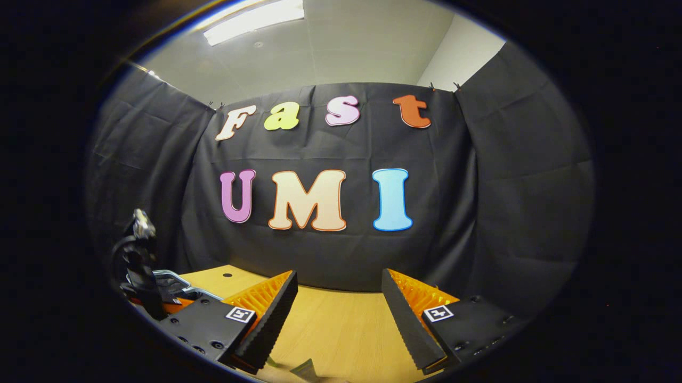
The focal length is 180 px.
Camera-to-surface at 251,204 range? -> 0.785 m
What's the camera depth reading for the surface at 349,249? -> 0.713 m
How far does the camera sit from the surface at 346,94? -> 0.864 m
What's the front-to-back distance from the surface at 325,319 to the surface at 226,234, relative to the camera? -> 0.341 m
the depth at the surface at 432,159? -> 0.729 m
need distance the surface at 226,234 to the surface at 251,204 -> 0.282 m
Estimate how far the surface at 346,94 lies from the surface at 432,159 in the physical scene. -> 0.656 m
how far is it the surface at 349,249 to the surface at 325,319 -> 0.361 m
